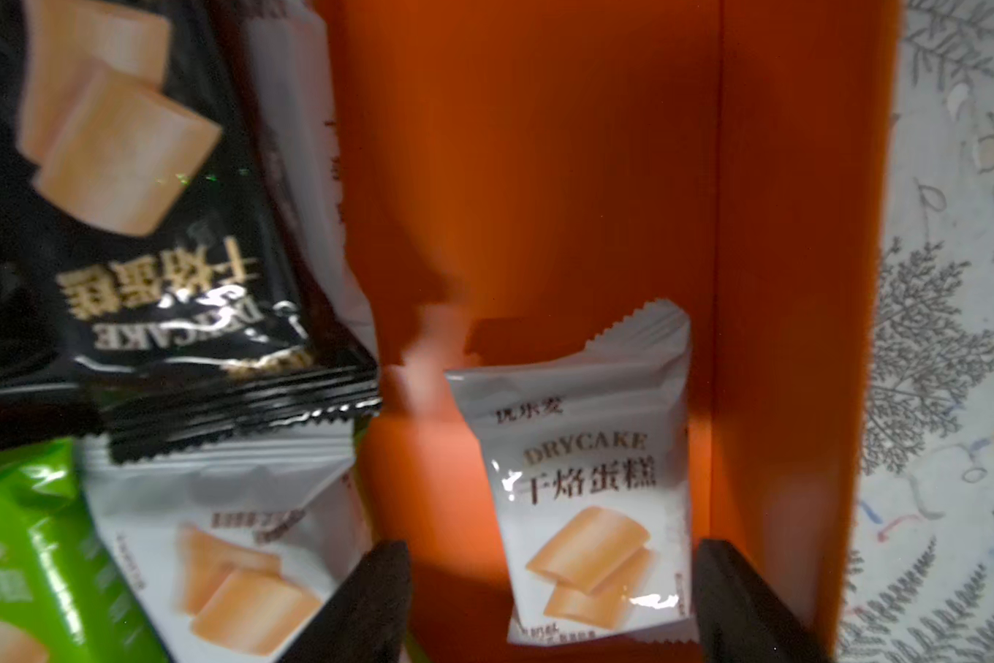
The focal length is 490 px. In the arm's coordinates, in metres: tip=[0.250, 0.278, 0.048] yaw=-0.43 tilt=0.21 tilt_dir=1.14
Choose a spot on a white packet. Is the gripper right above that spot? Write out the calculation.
White packet: at (586, 494)
Where the gripper would land: (554, 514)
Offset right in the image ≈ 0.008 m
Offset up in the image ≈ 0.005 m
Image right, in the arm's axes = (cos(yaw), sin(yaw)) = (cos(-0.43), sin(-0.43)) = (0.909, -0.417)
Image up, in the arm's axes = (-sin(yaw), cos(yaw)) = (0.417, 0.909)
Move = offset right × image right + offset up × image up = 0.008 × (0.909, -0.417) + 0.005 × (0.417, 0.909) = (0.009, 0.001) m
Target = tip + move = (0.250, 0.278) + (0.009, 0.001) = (0.259, 0.279) m
Length of the move = √(0.009² + 0.001²) = 0.009 m
Lined up (within 0.02 m)? 0.009 < 0.02, so yes
